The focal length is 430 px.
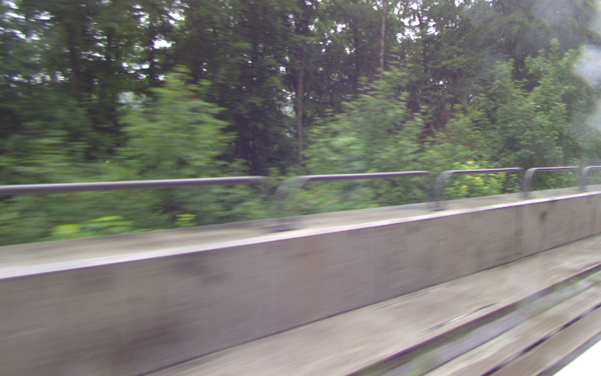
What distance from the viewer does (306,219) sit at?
31.7 feet

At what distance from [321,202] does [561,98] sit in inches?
459

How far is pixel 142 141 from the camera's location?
8568 millimetres

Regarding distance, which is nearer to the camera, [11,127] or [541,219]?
[541,219]

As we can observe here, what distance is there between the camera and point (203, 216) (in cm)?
838

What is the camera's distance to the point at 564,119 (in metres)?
15.7

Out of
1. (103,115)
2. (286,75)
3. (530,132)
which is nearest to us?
(530,132)

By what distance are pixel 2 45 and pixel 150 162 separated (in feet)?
36.1

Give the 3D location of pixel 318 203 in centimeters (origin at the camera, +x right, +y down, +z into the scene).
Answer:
(36, 29, 850)

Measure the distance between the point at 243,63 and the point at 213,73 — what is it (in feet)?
6.61

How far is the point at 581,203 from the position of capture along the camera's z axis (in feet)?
21.1

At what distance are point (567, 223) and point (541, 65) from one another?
14101 mm

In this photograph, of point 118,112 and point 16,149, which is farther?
point 118,112

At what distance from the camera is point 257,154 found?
22556mm

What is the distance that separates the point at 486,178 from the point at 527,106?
10.7ft

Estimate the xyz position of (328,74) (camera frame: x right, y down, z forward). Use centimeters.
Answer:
(200, -774, 3017)

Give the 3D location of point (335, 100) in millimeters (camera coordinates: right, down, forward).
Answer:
(2200, -5246, 26802)

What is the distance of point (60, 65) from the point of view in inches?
713

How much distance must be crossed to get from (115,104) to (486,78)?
20425 millimetres

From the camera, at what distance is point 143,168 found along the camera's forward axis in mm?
9239

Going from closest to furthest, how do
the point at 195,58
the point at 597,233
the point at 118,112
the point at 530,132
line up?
the point at 597,233 → the point at 530,132 → the point at 118,112 → the point at 195,58

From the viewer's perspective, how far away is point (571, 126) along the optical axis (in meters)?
15.7

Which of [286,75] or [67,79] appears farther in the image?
[286,75]
